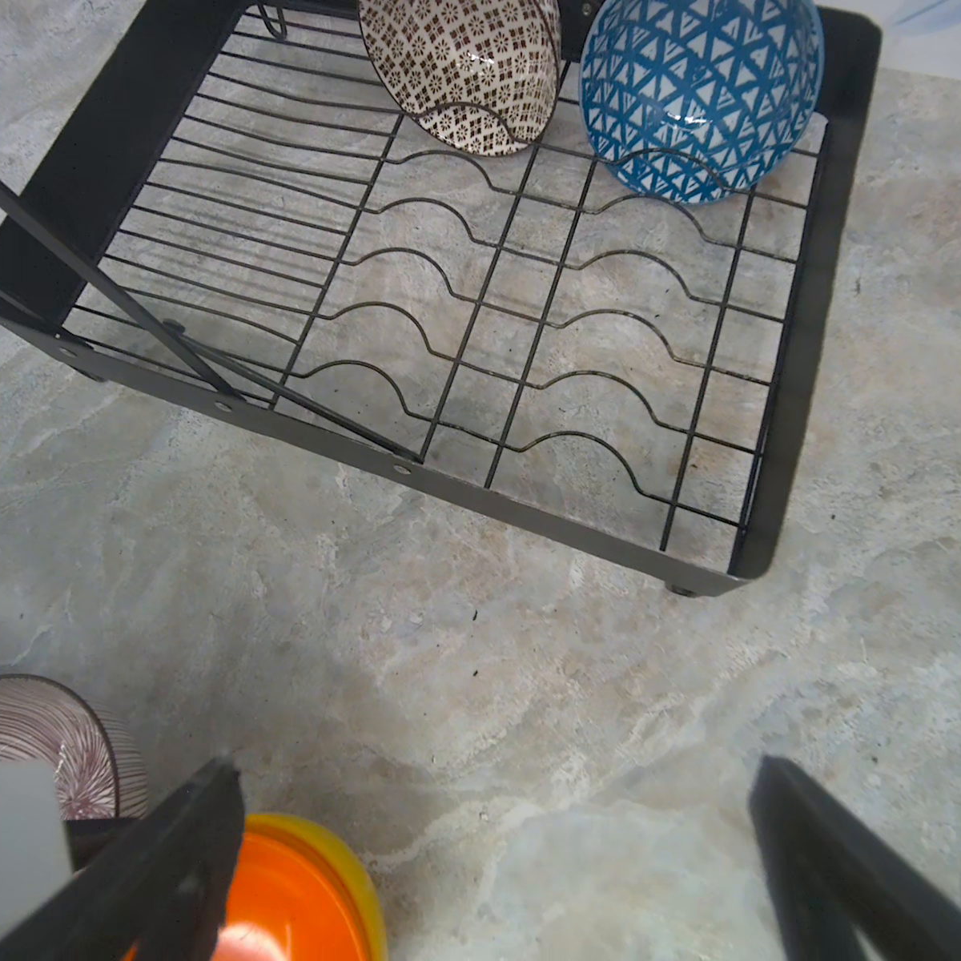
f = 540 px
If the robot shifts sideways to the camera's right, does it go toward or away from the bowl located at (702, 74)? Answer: Toward
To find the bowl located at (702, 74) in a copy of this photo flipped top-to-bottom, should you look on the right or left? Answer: Right
